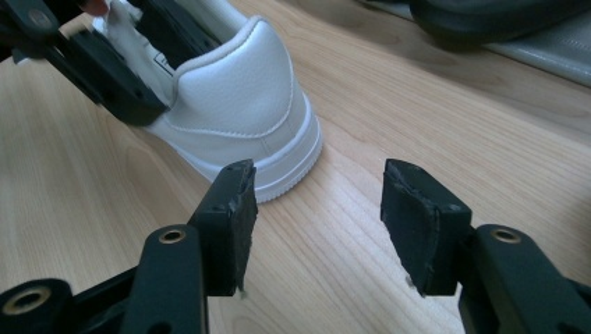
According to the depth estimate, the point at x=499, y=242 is 6.4 centimetres from the camera.
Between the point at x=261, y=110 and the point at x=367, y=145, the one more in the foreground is the point at x=261, y=110.
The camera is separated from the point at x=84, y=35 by 11.1 centimetres.
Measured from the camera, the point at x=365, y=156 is 19.7 centimetres away.
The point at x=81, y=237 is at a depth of 21.7 centimetres.
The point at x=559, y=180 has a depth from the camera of 16.1 centimetres.
